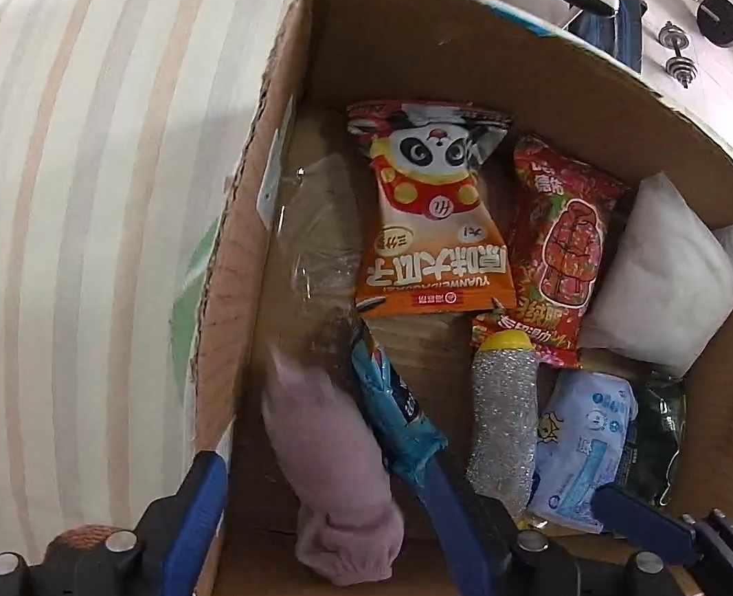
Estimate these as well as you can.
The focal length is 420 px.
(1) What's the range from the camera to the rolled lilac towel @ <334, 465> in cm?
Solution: Approx. 17.0 cm.
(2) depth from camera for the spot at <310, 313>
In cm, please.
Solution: Approx. 20.9 cm.
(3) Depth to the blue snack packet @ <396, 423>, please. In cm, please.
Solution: Approx. 18.5 cm.
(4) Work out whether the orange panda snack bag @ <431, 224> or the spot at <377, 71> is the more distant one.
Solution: The orange panda snack bag @ <431, 224>.
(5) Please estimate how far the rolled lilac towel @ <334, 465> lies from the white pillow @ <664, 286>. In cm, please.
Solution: Approx. 19.3 cm.
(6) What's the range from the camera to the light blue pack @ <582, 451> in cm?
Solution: Approx. 20.9 cm.
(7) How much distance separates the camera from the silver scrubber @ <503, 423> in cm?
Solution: Approx. 18.8 cm.
